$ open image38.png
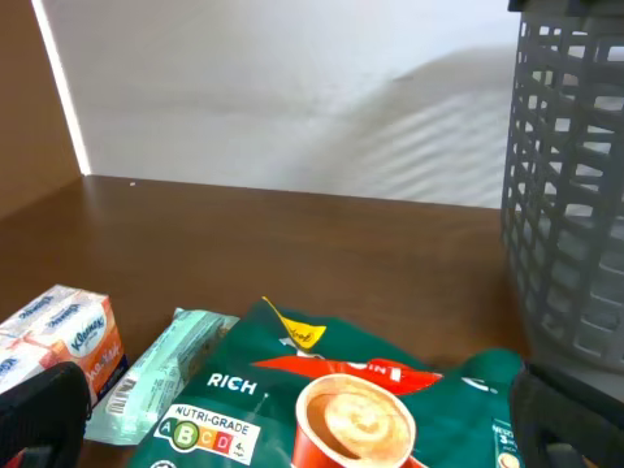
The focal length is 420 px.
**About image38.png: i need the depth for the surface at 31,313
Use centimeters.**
Around 28.2 centimeters.

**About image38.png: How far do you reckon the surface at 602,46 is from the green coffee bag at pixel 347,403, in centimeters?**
Around 21.7 centimeters.

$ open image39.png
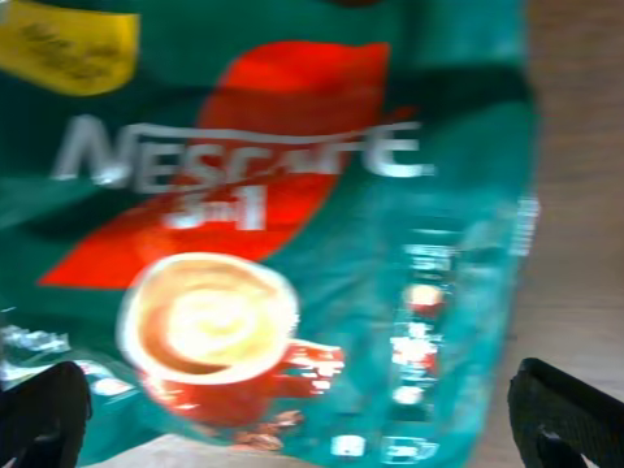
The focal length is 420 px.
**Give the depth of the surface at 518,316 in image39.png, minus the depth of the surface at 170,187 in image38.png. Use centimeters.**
-46.5 centimeters.

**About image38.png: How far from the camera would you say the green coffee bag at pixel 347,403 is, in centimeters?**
Around 20.7 centimeters.

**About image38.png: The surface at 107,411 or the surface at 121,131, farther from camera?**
The surface at 121,131.

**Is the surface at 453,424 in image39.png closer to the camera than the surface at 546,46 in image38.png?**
Yes.

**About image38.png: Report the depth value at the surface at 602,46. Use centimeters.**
Around 20.7 centimeters.

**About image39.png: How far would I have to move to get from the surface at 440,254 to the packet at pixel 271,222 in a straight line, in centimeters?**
Around 5.8 centimeters.

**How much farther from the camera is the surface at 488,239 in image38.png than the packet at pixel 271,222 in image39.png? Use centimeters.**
37.4 centimeters.

